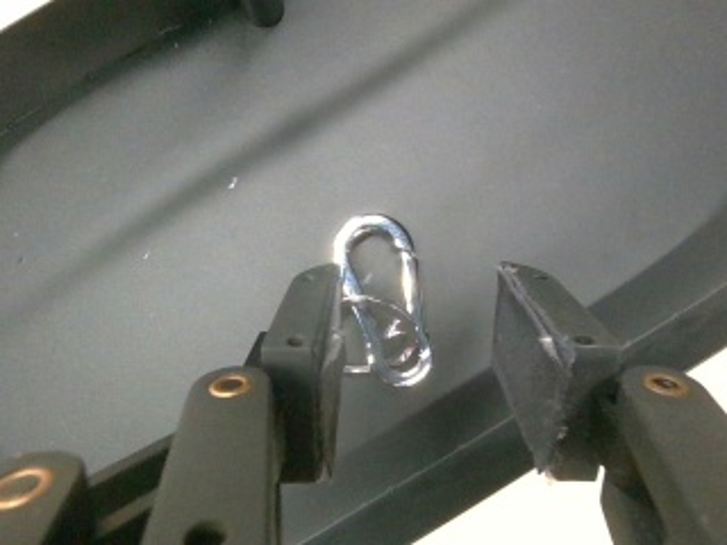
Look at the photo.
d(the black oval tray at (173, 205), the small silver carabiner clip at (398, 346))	3 inches
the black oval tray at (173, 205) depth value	6 inches
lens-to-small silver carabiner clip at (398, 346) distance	6 inches
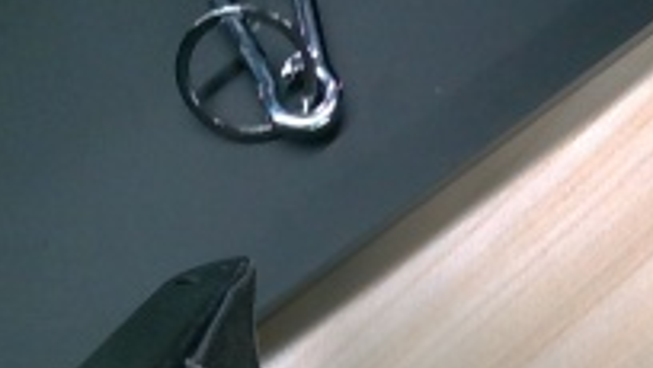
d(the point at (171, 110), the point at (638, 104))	4 inches
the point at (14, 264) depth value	6 inches
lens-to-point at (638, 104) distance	7 inches
